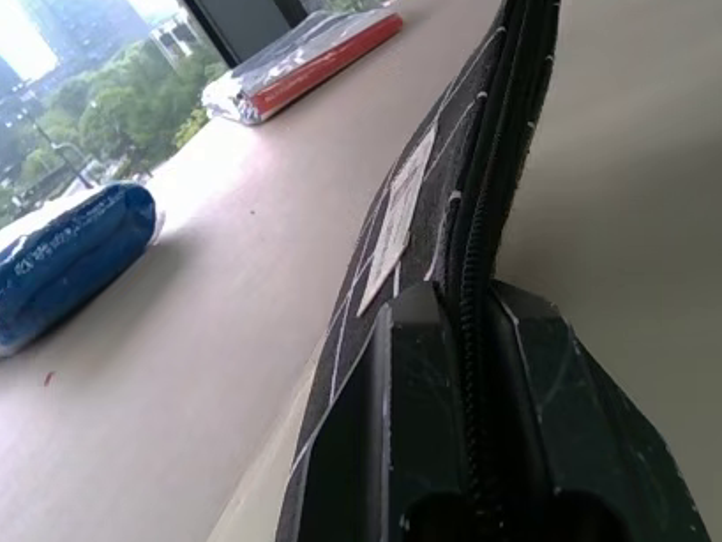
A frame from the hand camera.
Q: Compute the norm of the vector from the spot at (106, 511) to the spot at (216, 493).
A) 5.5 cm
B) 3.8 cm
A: A)
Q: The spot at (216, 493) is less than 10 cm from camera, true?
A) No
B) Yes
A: A)
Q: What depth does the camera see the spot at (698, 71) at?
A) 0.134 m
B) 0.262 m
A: B)
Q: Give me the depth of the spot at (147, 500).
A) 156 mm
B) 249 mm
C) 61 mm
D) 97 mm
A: B)
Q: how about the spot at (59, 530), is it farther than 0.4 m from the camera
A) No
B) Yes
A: A)
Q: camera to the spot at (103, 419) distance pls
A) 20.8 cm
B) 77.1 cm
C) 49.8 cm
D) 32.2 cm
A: D)
